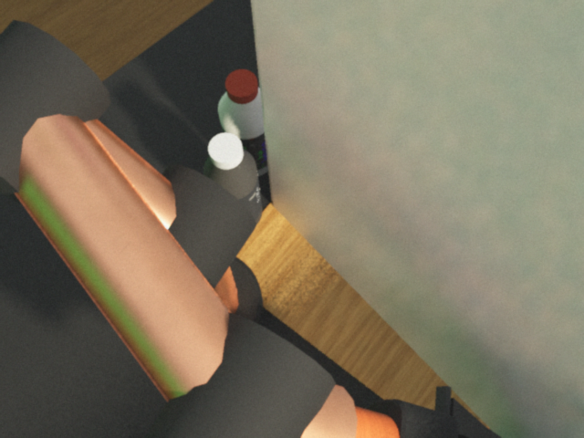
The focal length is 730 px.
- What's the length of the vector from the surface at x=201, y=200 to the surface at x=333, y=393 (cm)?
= 16.7
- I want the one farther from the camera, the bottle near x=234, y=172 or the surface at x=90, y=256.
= bottle near x=234, y=172
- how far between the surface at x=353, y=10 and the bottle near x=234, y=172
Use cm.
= 30.5
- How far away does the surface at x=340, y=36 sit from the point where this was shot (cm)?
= 40.8
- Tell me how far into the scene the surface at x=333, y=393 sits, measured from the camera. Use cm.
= 47.6
